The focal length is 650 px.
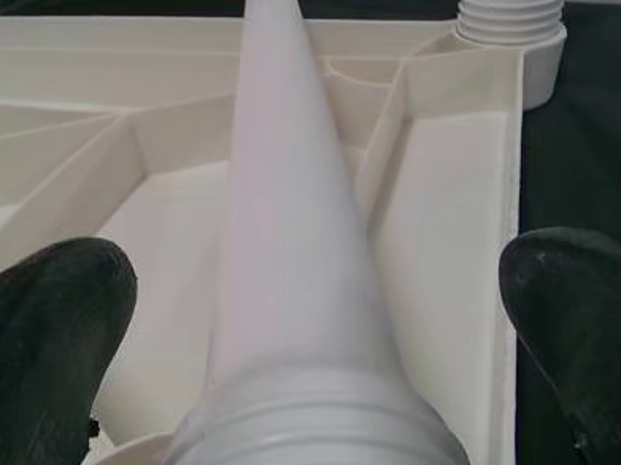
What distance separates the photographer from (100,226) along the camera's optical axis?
24.9 cm

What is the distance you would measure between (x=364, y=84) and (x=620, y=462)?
0.734 ft

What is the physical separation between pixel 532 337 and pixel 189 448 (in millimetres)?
52

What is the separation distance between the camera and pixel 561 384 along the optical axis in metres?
0.088

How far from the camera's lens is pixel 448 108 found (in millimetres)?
306

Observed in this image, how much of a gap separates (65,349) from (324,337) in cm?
4.8

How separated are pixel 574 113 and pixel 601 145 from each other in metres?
0.030

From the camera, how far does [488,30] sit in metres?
0.311

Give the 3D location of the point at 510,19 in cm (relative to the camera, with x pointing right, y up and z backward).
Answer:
(9.5, 10.2, -30.7)

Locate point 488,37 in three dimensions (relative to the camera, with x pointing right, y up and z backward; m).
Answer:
(0.086, 0.095, -0.313)

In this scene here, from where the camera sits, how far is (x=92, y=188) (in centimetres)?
24.6

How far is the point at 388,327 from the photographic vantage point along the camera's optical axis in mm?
129

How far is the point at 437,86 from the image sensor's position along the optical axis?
0.303 metres

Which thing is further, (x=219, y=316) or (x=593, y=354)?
(x=219, y=316)

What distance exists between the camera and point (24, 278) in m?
0.079

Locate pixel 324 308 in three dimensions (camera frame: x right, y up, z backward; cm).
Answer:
(0.2, -1.4, -11.9)

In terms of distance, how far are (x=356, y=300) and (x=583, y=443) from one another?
0.053 m

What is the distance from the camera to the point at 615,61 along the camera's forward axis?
356mm
